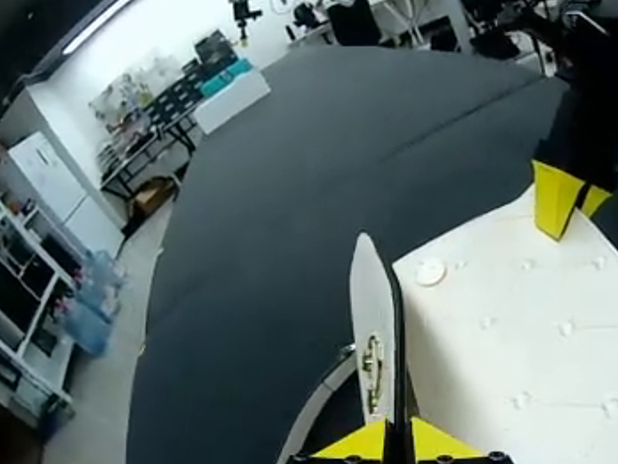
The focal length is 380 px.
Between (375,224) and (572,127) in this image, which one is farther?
(375,224)

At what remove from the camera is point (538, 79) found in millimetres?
442

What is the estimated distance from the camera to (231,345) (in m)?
0.359

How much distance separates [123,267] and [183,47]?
3090mm

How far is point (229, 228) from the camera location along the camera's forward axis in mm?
578

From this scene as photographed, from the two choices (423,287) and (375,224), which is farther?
(375,224)

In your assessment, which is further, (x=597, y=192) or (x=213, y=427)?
(x=213, y=427)

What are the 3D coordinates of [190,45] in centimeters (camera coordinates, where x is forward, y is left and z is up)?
(476.4, 181.0, 267.6)

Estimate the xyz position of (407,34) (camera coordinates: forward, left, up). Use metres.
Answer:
(4.631, -1.193, 2.802)

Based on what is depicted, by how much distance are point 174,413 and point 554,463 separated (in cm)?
34.5

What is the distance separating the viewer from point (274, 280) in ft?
1.311

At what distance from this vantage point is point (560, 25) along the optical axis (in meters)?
0.130

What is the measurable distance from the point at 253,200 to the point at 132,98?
523.2 cm

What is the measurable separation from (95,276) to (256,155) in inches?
123.21

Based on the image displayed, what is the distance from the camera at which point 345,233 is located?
1.275 ft

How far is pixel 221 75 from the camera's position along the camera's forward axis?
2135 mm

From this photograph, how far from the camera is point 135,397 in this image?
399 mm

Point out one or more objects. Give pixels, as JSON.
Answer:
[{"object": "small metal clasp", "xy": [375, 374]}]
